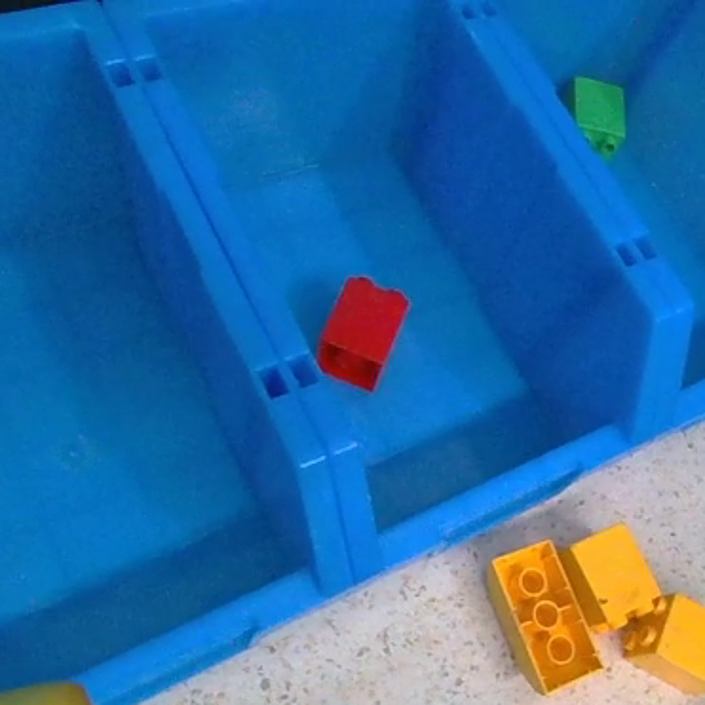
- Would the yellow brick at (685,645) be cut away before the middle if you cropped the photo bit by bit from its right side?
1) no
2) yes
- 2
- From the viewpoint of someone standing in front of the camera but facing away from the lens, on which side, right or left, does the red lego at (367,314) sit relative to the yellow brick at (685,645)?
1) right
2) left
- 2
